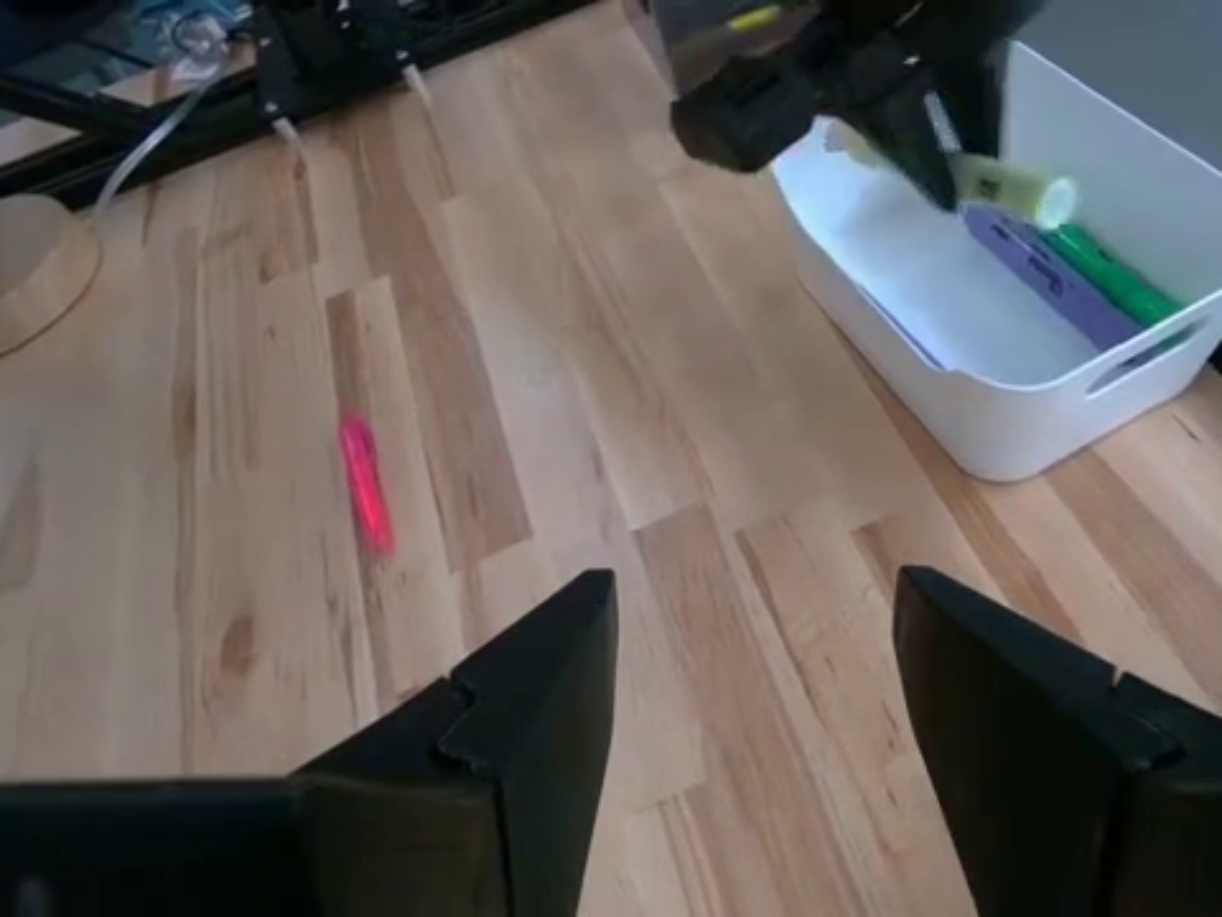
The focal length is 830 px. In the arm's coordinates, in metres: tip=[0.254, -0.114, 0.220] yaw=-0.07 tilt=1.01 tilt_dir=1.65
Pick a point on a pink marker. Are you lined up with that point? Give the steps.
Pink marker: pixel (357, 441)
Where the gripper would land if lowered vertically: (858, 881)
Error right in the image ≈ -0.242 m
Error up in the image ≈ 0.217 m
Image right, in the arm's axes = (cos(yaw), sin(yaw)) = (cos(-0.07), sin(-0.07)) = (0.998, -0.070)
Image up, in the arm's axes = (-sin(yaw), cos(yaw)) = (0.070, 0.998)
Move = error right × image right + error up × image up = -0.242 × (0.998, -0.070) + 0.217 × (0.070, 0.998) = (-0.226, 0.234) m
Goal = tip + move = (0.254, -0.114) + (-0.226, 0.234) = (0.028, 0.120) m
Length of the move = √((-0.226)² + 0.234²) = 0.325 m
Lined up (within 0.02 m)? 0.325 ≥ 0.02, so no
